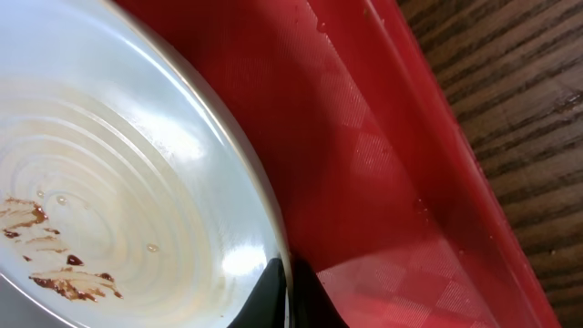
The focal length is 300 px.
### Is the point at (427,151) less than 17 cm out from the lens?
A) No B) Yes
B

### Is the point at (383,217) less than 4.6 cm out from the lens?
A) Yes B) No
B

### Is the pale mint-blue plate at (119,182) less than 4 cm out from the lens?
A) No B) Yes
A

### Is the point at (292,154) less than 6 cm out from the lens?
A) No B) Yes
A

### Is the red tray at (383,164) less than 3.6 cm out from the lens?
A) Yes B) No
B

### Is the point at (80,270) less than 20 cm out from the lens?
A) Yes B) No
A

